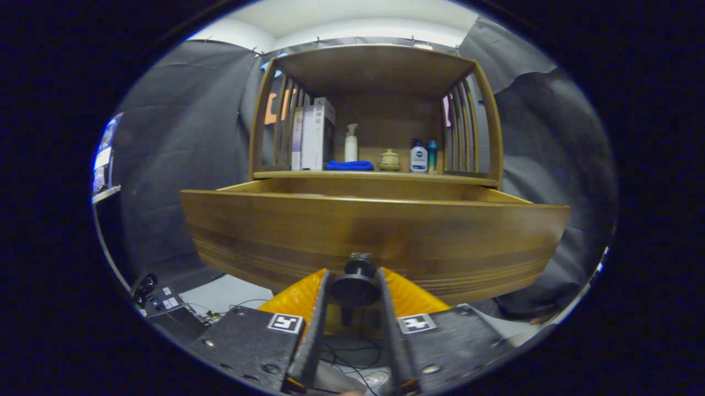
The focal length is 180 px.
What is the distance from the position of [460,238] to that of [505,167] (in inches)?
35.54

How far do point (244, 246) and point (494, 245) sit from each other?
9.29 inches

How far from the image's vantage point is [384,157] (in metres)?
0.565

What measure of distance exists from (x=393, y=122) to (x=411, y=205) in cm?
59.1

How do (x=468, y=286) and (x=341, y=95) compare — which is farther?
(x=341, y=95)

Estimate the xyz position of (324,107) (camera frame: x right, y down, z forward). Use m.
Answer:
(-0.102, -0.328, 0.471)

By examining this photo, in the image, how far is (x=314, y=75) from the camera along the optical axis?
417 mm

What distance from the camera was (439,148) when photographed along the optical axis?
0.582 m

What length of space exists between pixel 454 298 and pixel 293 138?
58.0 cm

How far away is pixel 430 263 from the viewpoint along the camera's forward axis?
12.4 cm

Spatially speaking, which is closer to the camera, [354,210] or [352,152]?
[354,210]

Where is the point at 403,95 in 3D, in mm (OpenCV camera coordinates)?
(178, -464, 557)

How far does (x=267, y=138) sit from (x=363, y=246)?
3.576ft

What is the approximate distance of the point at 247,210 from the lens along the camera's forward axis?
0.134m

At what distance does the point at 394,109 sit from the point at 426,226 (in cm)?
62.8

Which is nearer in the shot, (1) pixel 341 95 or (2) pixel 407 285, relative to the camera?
(2) pixel 407 285

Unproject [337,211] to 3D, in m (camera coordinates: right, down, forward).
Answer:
(-0.014, 0.009, 0.123)

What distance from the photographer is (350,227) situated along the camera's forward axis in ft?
0.409

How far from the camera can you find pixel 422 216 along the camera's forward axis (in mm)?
117

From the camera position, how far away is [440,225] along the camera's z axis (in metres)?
0.116

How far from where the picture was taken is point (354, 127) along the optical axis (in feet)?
1.958
